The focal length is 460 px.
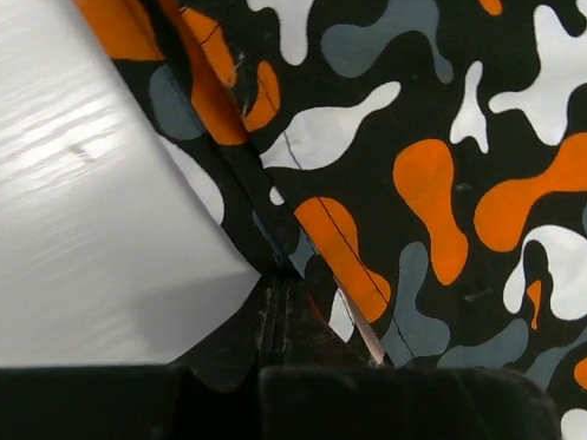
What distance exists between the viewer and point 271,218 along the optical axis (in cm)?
13.2

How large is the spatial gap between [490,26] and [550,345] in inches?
4.50

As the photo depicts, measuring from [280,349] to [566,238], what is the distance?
127 millimetres

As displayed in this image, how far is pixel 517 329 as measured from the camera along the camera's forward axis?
0.161 meters

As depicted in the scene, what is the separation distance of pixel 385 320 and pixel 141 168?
0.086m

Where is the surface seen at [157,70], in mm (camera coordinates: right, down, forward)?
(-35, -38, 119)

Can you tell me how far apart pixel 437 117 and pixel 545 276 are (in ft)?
0.239

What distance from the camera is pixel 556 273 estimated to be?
16.4cm

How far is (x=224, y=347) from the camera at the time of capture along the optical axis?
0.282 feet

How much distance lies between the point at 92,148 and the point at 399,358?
0.365 ft

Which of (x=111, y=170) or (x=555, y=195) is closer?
(x=111, y=170)

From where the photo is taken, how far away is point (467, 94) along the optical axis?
14.1 cm

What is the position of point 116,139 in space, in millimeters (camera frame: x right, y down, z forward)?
(-48, -22, 125)

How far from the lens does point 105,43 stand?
11.5 cm

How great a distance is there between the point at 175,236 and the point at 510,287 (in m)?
0.113

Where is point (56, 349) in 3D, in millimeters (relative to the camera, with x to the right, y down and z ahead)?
(-71, 39, 137)

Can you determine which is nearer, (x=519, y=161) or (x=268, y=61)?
(x=268, y=61)

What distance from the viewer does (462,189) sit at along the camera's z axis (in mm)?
146

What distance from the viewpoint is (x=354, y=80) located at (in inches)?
5.13

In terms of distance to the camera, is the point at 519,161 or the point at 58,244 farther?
the point at 519,161

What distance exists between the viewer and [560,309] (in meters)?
0.166
